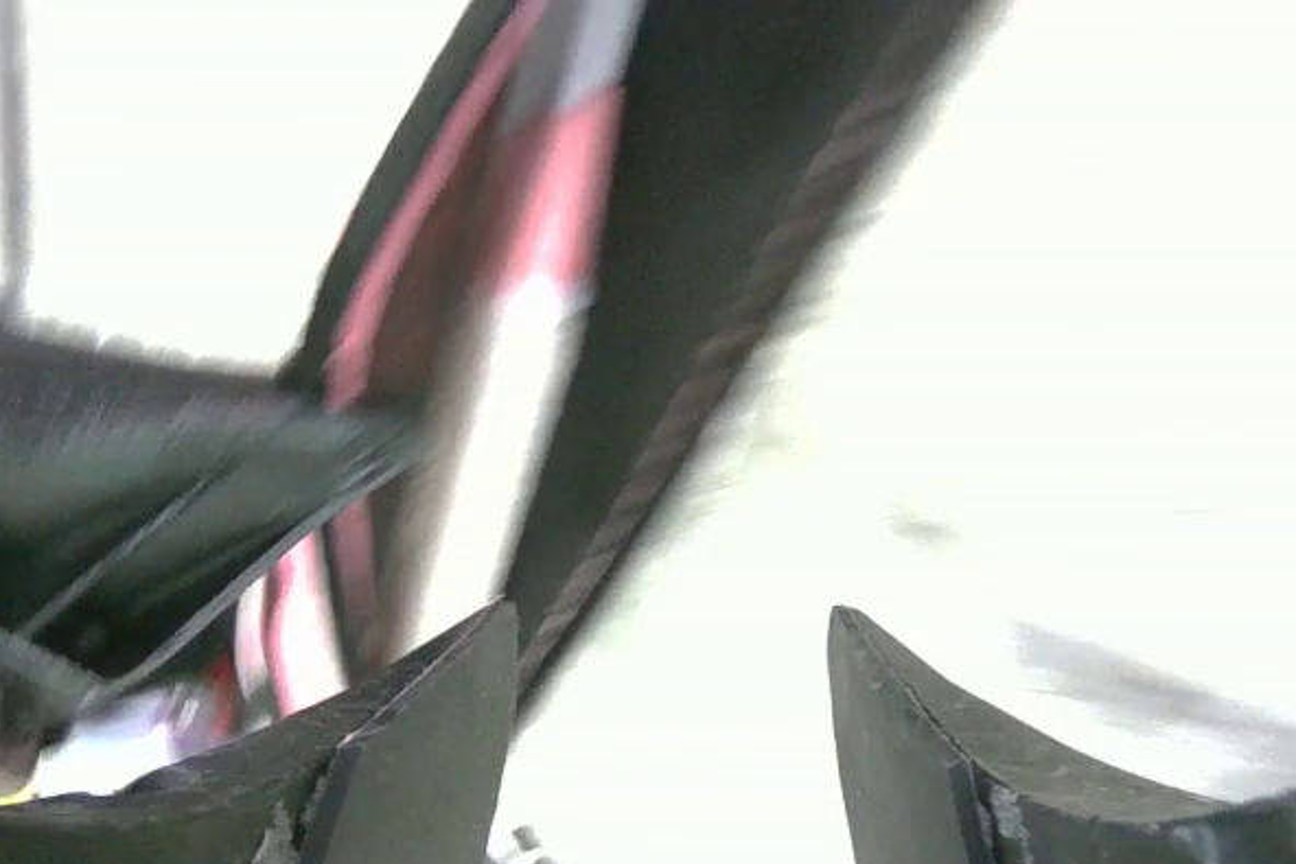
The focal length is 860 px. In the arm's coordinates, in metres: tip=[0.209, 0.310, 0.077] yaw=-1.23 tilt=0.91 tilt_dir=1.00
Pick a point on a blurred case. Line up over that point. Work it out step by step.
Blurred case: pixel (620, 197)
Spot straight below the gripper: (854, 555)
Offset right in the picture ≈ -0.059 m
Offset up in the picture ≈ 0.082 m
Picture right, in the arm's axes = (cos(yaw), sin(yaw)) = (cos(-1.23), sin(-1.23)) = (0.334, -0.942)
Picture up, in the arm's axes = (-sin(yaw), cos(yaw)) = (0.942, 0.334)
Move = offset right × picture right + offset up × picture up = -0.059 × (0.334, -0.942) + 0.082 × (0.942, 0.334) = (0.058, 0.083) m
Goal = tip + move = (0.209, 0.310) + (0.058, 0.083) = (0.267, 0.393) m
Length of the move = √(0.058² + 0.083²) = 0.101 m
Lined up to begin with (within 0.02 m)? 0.101 ≥ 0.02, so no
